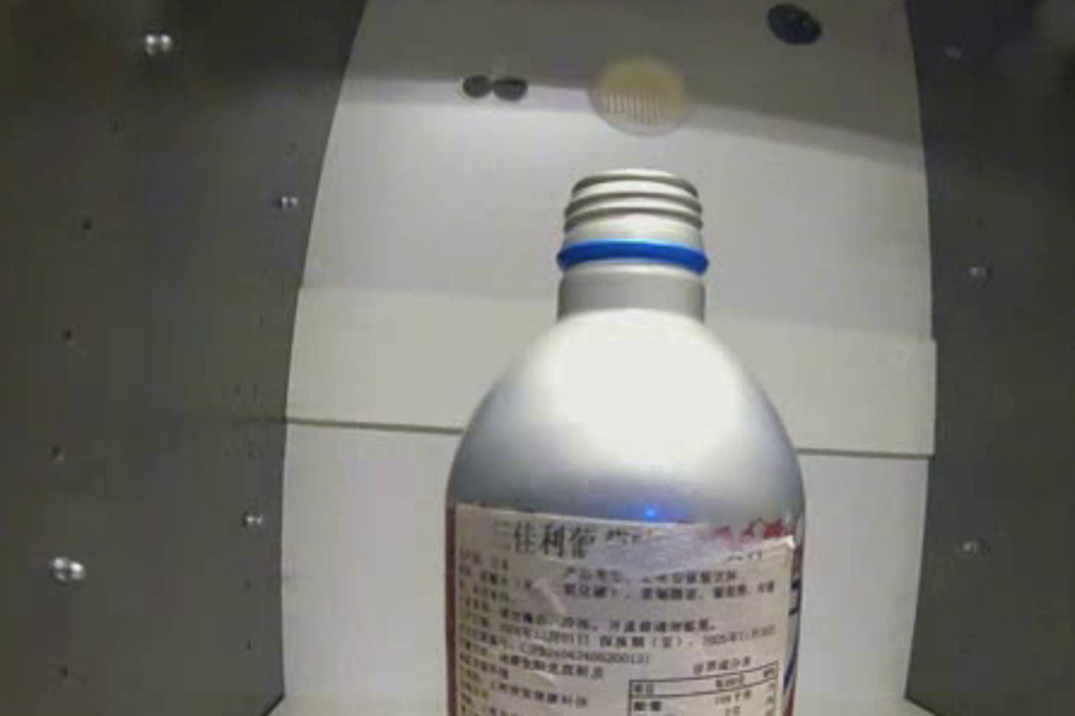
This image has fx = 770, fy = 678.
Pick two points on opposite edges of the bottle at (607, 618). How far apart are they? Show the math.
True size ≈ 5.0 cm
Opposite edges: (447, 618), (799, 618)
Size in pixels = 799 - 447 = 352 px
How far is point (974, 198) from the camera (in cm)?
37.0
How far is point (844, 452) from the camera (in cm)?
40.8
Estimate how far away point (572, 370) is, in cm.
10.8
